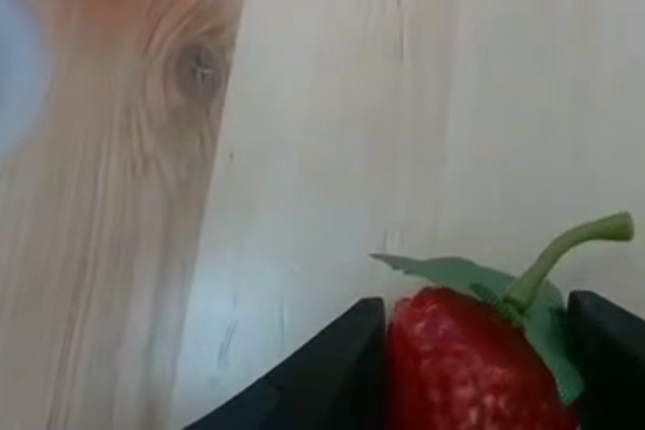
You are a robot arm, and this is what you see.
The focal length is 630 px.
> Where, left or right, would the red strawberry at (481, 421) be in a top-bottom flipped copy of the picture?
right
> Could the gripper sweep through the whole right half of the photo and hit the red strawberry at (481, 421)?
yes
